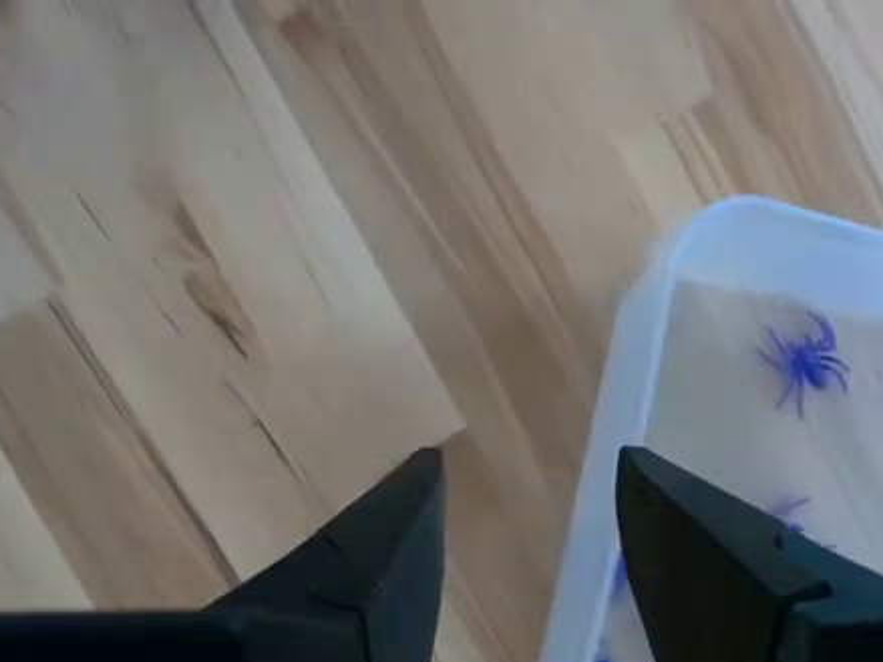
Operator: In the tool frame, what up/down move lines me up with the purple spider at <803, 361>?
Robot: down by 2.1 cm
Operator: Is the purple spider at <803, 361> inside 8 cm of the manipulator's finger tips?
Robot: no
